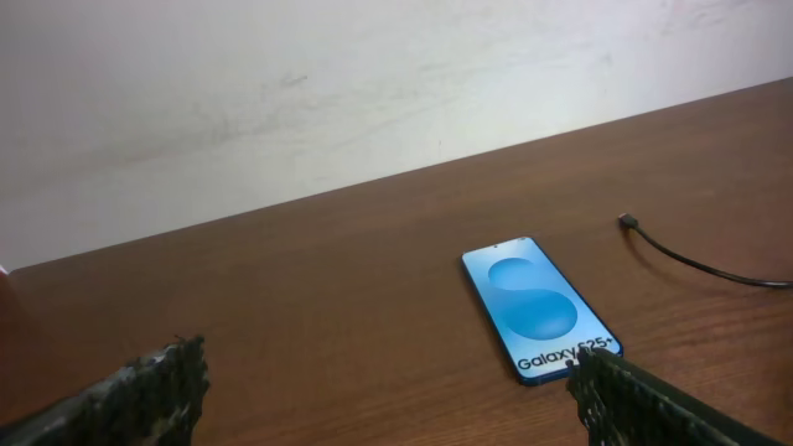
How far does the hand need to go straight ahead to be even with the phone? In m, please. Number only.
0.169
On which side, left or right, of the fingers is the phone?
right
